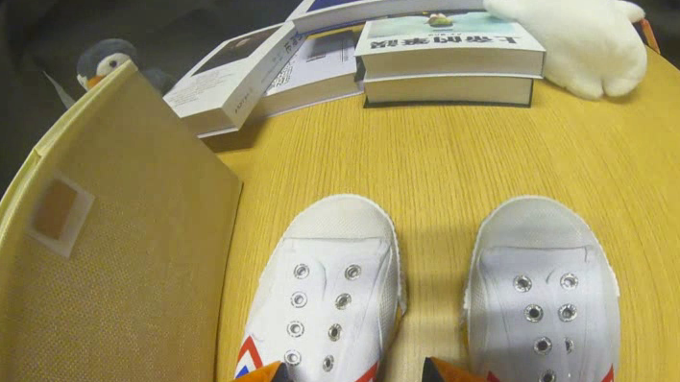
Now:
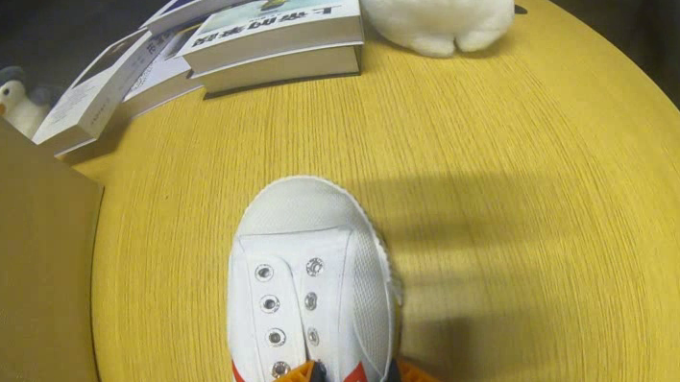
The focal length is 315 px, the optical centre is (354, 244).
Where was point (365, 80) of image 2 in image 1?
[535, 112]
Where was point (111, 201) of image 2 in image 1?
[255, 199]
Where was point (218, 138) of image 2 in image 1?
[397, 149]
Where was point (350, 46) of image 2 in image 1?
[530, 78]
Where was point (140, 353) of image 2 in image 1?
hidden
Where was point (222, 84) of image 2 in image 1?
[389, 95]
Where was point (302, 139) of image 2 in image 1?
[494, 162]
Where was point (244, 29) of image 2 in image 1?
[428, 41]
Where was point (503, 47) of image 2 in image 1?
[636, 95]
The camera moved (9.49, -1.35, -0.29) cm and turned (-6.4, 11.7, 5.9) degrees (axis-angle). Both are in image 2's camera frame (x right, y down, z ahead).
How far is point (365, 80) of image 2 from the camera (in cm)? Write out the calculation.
Same point in image 1: (535, 112)
Lens distortion: too large to triangulate
Depth ≈ 24.5 cm
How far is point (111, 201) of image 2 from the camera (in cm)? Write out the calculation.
Same point in image 1: (255, 199)
Lens distortion: too large to triangulate
Depth ≈ 25.0 cm
